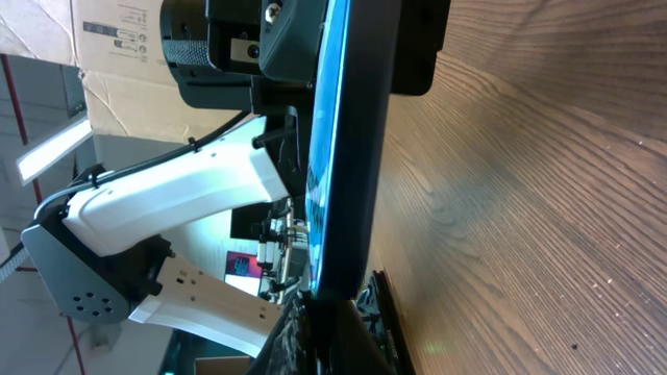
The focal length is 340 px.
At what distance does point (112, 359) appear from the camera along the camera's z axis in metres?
4.861

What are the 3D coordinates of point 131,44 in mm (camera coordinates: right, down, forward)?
(-504, -360, 851)

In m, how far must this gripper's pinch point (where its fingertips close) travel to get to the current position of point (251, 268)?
4.350

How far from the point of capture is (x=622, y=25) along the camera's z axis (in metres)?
0.227

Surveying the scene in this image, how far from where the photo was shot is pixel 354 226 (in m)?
0.050

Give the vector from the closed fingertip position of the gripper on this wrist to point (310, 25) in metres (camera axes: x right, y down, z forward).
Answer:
(-0.006, -0.083, 0.007)

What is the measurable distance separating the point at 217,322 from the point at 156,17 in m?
0.796

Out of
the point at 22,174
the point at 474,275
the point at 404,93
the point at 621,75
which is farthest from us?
the point at 22,174

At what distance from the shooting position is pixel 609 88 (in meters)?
0.230

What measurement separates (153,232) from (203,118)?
0.720 meters

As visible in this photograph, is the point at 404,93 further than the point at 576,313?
No

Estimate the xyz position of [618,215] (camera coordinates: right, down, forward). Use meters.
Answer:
(0.184, 0.019, 0.214)

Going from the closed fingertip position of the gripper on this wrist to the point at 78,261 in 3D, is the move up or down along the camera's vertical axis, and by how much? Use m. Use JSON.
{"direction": "down", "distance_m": 0.029}

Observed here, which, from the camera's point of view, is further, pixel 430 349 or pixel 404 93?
pixel 430 349

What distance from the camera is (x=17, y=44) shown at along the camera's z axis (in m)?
0.837

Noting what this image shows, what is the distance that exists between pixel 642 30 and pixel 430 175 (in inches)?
10.91

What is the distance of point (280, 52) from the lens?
0.116 m

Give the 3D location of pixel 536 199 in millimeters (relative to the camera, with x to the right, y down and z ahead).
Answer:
(172, 11, 281)

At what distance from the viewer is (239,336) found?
1.243ft

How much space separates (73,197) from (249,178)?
16.6cm

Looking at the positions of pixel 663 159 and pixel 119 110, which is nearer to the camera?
pixel 663 159

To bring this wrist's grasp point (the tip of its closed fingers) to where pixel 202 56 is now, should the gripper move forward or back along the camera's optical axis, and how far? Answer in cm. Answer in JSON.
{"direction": "forward", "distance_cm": 11.3}

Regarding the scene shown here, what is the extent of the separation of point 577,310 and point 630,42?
184mm

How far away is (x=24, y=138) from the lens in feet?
12.083

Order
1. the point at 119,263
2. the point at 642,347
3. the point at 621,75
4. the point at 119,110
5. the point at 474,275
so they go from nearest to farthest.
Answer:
1. the point at 642,347
2. the point at 621,75
3. the point at 119,263
4. the point at 474,275
5. the point at 119,110

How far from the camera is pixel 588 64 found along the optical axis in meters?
0.248

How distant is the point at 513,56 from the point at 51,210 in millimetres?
439
